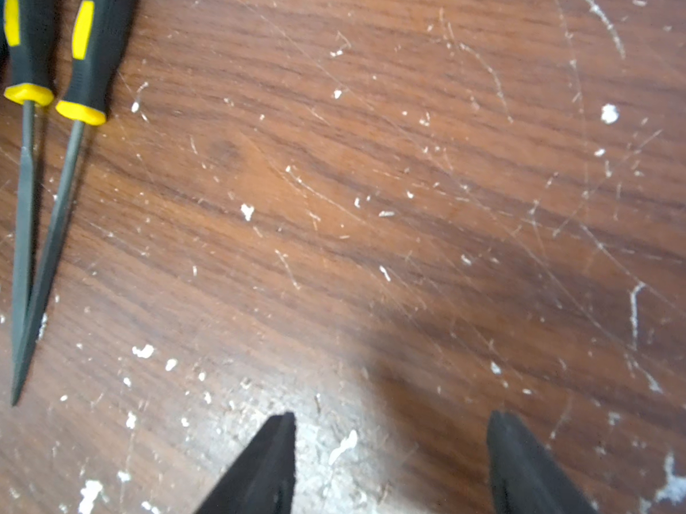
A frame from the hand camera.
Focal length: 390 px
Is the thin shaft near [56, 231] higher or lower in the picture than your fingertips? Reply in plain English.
The thin shaft near [56, 231] is higher in the picture.
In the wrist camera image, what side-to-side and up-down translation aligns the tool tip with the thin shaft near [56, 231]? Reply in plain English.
Relative to where the gripper currently aims, the thin shaft near [56, 231] lies 15 centimetres left and 1 centimetre up.
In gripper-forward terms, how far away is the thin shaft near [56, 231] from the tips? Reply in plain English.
Counting only the direction the gripper points, the thin shaft near [56, 231] is ahead of the jaw tips by 9 centimetres.
